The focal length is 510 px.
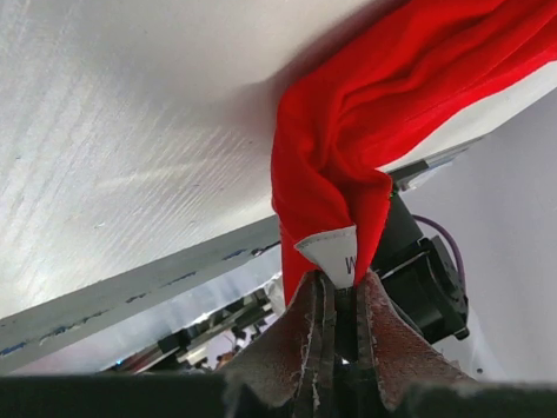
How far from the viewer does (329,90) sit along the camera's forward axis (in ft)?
0.417

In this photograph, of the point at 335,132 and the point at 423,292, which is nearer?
the point at 335,132

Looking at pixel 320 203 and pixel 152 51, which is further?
pixel 320 203

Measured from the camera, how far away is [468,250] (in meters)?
0.784

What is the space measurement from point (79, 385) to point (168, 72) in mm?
78

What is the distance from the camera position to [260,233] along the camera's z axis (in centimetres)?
36.8

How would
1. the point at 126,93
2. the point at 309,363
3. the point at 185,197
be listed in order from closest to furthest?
the point at 309,363, the point at 126,93, the point at 185,197

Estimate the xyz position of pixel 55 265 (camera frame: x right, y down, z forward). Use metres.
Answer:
(-0.071, 0.019, 0.173)

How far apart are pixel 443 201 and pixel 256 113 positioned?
2.312ft

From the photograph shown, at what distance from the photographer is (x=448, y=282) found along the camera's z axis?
468 mm

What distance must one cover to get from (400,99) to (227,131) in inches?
1.96

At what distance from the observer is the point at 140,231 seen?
0.629 ft

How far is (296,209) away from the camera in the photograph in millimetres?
133

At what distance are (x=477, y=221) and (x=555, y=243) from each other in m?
0.120

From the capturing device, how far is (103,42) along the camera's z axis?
0.083 meters

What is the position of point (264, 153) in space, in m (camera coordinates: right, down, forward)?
(-0.005, -0.019, 0.186)

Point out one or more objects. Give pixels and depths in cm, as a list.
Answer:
- small white tag [332, 254]: 12.9 cm

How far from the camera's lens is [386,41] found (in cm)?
12.1
